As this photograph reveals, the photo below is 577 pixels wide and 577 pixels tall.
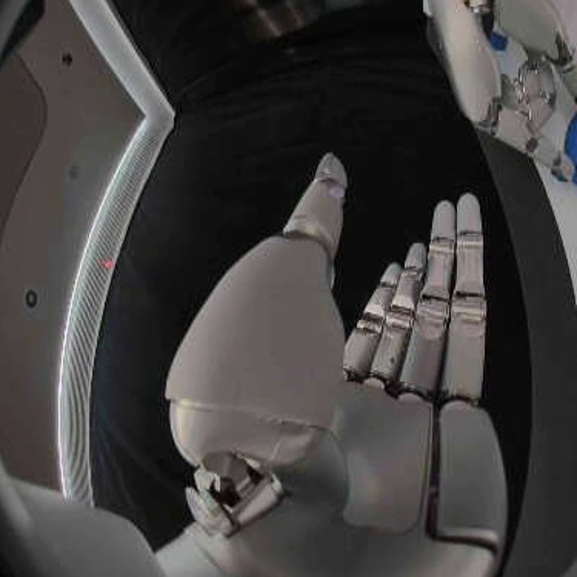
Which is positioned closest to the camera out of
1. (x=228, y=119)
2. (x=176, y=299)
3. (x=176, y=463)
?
(x=176, y=463)

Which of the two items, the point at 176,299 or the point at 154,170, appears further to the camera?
the point at 154,170

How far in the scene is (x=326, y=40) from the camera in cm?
87.4

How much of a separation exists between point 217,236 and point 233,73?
1009mm

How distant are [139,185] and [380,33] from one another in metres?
1.648

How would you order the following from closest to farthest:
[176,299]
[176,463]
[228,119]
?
[176,463] < [176,299] < [228,119]

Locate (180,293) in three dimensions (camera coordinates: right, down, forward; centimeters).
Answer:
(-45.3, 2.3, 83.2)

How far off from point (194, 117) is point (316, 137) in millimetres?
1002

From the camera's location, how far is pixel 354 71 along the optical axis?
0.875 meters

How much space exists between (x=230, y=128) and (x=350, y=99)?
67.4 cm

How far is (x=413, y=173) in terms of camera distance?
63.0 centimetres

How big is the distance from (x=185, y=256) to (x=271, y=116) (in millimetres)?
711

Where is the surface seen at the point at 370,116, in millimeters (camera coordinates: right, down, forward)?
(353, -623, 765)

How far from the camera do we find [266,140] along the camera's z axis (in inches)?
35.82

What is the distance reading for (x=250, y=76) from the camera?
111.3 cm

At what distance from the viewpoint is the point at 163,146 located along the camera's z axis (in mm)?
1253

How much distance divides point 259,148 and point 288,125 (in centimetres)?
17.1

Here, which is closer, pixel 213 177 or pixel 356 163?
pixel 356 163

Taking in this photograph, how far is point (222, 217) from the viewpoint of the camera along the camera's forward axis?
0.859 metres

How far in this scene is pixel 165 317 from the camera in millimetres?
828

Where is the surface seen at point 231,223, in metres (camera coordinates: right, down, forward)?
(-0.236, -0.207, 0.833)

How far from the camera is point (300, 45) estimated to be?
0.934 metres
